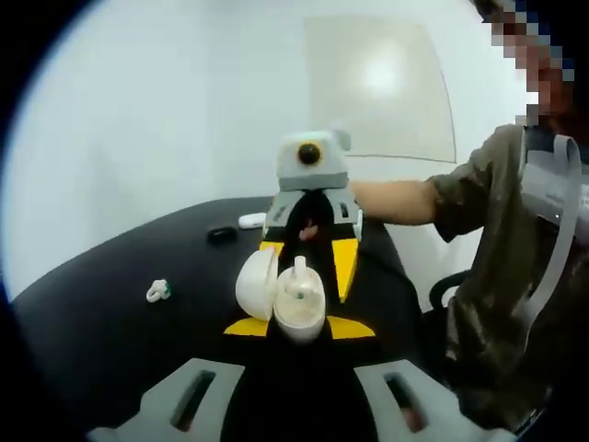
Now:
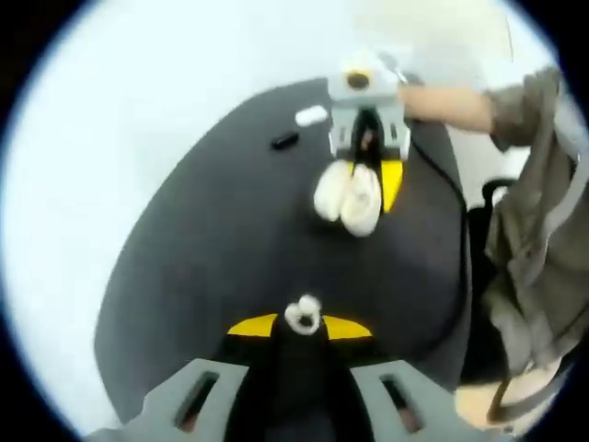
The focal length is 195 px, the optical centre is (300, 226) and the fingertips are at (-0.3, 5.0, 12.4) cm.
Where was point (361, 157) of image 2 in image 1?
[301, 248]
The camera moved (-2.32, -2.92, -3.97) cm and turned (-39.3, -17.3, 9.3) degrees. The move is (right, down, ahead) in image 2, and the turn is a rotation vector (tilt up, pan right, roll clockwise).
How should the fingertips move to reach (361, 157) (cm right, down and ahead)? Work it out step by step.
In image 1: (301, 248)
Lens distortion: too large to triangulate
Depth: about 20.7 cm
Right of the camera: about 7.0 cm
Down from the camera: about -7.9 cm
Offset = (right, down, depth) - fingertips = (7.0, -7.9, 20.7) - (-0.3, 5.0, 12.4) = (7.3, -12.9, 8.3) cm
If I closed now, would that point be between the fingertips? no
